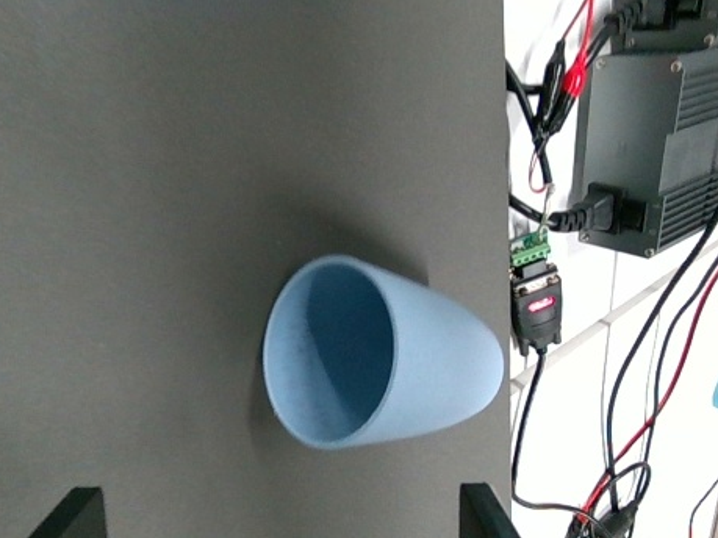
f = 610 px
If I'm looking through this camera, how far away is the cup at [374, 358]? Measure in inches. ~12.5 inches
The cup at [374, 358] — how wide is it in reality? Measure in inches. ~3.1 inches
